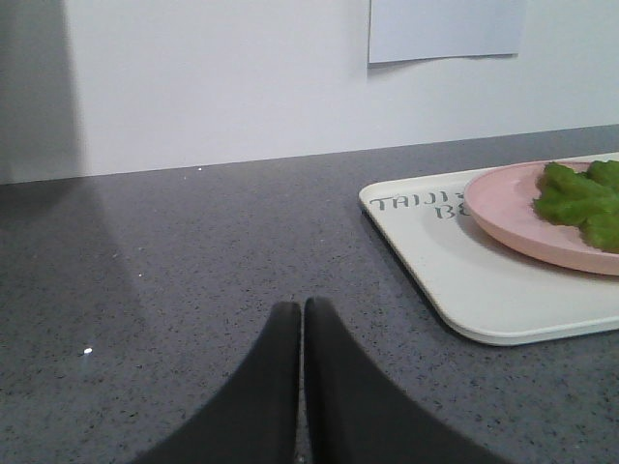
Does the spot at (417, 250) or the spot at (617, 128) sit farther from the camera? Answer: the spot at (617, 128)
Taking 100 cm as the threshold, is the spot at (47, 253) beyond it from the camera? True or false? Answer: false
distance from camera to the spot at (403, 304)? Give it in centimeters. Answer: approx. 32.6 cm
I'd like the distance from the camera to the spot at (52, 304). Give it in centimeters. Answer: approx. 35.7 cm
From where the camera is, is the spot at (432, 268) the more distant one compared to the spot at (589, 85)? True or false? Answer: false
How far are the spot at (47, 253) and the spot at (417, 250) from each other? Give it in centimeters. Answer: approx. 33.1 cm
I want to know how far the spot at (432, 268) is from the spot at (52, 304). Give it in centimeters. Answer: approx. 28.5 cm
Kindly provide the distance between the spot at (617, 128) and the spot at (589, 85). Give it in centimeters. Answer: approx. 8.2 cm
